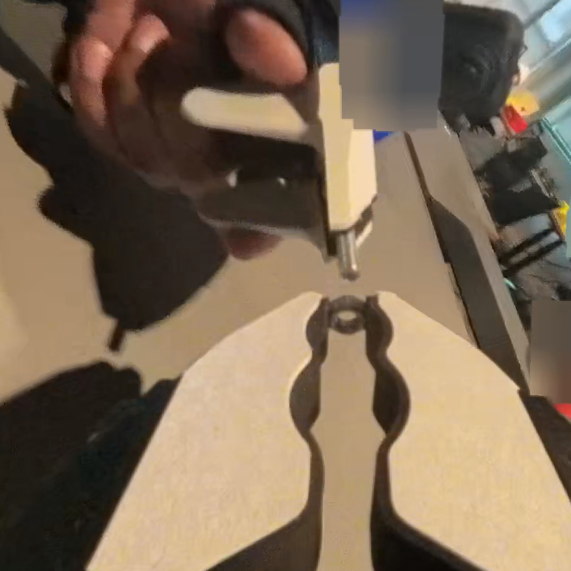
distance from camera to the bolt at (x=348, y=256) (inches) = 5.6
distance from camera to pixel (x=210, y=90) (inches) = 7.0
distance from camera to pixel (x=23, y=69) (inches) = 10.7
